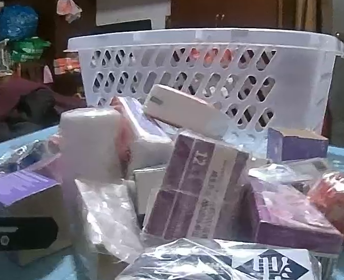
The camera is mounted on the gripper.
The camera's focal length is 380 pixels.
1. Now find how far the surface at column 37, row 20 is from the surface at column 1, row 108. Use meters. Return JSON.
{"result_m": 2.18}
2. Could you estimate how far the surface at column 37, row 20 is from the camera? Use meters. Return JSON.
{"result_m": 3.10}
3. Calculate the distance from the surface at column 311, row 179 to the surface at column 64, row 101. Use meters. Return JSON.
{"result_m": 1.27}
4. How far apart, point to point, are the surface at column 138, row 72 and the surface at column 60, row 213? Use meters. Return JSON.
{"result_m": 0.19}
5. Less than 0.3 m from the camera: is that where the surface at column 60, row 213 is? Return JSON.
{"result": true}
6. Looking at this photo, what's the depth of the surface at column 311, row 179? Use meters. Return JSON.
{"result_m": 0.23}
